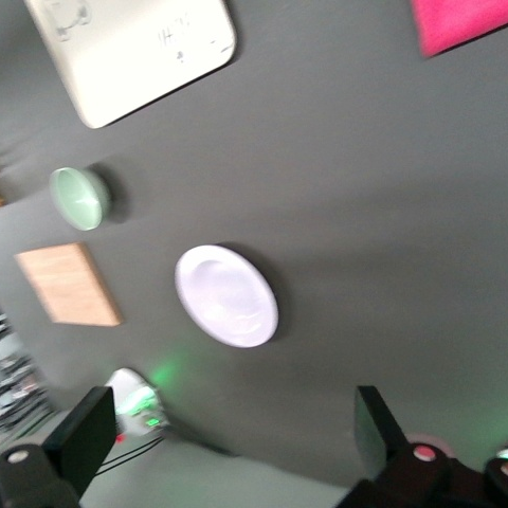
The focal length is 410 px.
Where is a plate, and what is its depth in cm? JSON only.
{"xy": [225, 295], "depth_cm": 79.2}
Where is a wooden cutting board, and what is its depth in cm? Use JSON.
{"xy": [61, 274], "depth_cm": 112.1}
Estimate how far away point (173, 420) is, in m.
1.197
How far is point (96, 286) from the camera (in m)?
1.046
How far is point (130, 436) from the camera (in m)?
1.182
